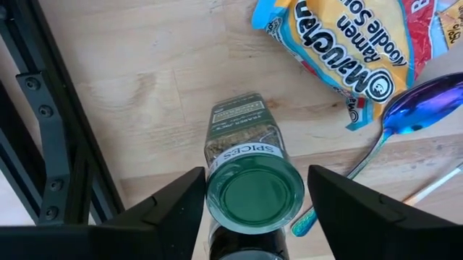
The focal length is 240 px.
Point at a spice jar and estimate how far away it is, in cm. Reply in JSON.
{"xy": [249, 170], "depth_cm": 9.8}
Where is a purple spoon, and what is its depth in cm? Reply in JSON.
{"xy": [412, 118], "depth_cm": 18.5}
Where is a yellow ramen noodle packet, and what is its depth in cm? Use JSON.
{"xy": [358, 43], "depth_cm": 13.5}
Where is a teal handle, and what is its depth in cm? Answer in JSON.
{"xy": [304, 221], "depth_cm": 24.6}
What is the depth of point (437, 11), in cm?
12.7
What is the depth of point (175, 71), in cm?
18.7
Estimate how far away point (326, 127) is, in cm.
20.4
